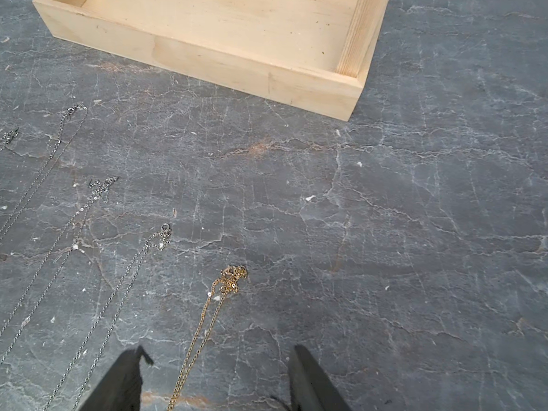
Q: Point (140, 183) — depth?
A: 233mm
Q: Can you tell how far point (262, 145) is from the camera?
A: 257mm
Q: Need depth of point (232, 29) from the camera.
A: 302mm
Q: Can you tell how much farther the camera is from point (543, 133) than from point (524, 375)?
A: 70mm
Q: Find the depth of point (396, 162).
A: 262mm
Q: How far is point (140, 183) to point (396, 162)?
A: 200mm
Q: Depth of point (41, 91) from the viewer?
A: 258mm
